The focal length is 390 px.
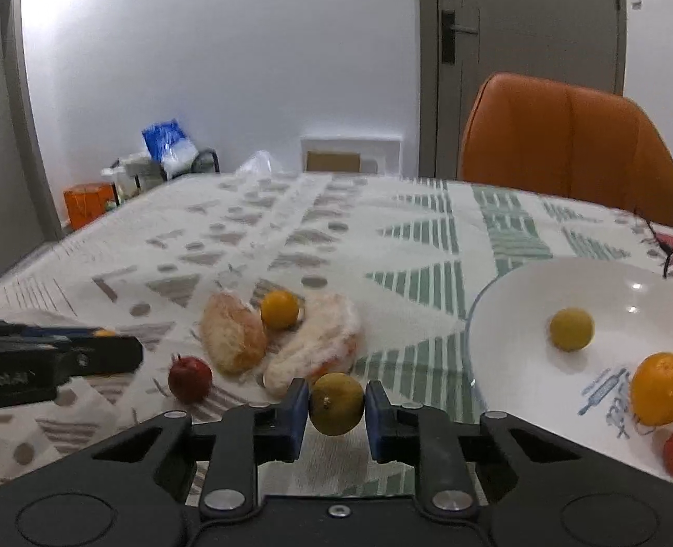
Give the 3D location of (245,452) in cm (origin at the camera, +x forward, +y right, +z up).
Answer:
(7.1, -1.8, -3.6)

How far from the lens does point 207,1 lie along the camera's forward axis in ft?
4.78

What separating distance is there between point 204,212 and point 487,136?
47.2cm

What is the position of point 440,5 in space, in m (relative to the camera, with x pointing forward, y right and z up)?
(1.262, 0.413, 1.092)

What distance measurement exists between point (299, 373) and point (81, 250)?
1.075 feet

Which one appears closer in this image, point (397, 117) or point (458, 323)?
point (458, 323)

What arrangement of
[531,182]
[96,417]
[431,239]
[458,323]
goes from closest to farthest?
[96,417], [458,323], [431,239], [531,182]

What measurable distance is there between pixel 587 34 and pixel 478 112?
1.18m

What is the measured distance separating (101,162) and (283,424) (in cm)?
258.6

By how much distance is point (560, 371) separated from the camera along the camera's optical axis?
0.615 feet

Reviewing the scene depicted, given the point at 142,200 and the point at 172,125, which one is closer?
the point at 142,200

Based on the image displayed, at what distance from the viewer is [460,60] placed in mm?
1358

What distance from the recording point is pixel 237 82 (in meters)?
1.65

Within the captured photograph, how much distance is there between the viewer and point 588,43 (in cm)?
113.4

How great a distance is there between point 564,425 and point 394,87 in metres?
1.60

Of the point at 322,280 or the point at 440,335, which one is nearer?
the point at 440,335

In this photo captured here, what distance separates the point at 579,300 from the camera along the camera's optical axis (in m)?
0.22

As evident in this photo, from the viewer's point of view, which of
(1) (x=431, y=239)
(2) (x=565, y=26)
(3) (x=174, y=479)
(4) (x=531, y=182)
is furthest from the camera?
(2) (x=565, y=26)

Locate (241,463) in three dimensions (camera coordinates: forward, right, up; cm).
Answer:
(6.6, -1.8, -3.6)

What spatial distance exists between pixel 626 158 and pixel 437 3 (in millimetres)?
1112

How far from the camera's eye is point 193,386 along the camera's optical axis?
18.9 cm

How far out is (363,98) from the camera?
156.0 cm

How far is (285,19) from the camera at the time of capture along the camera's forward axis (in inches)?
57.02
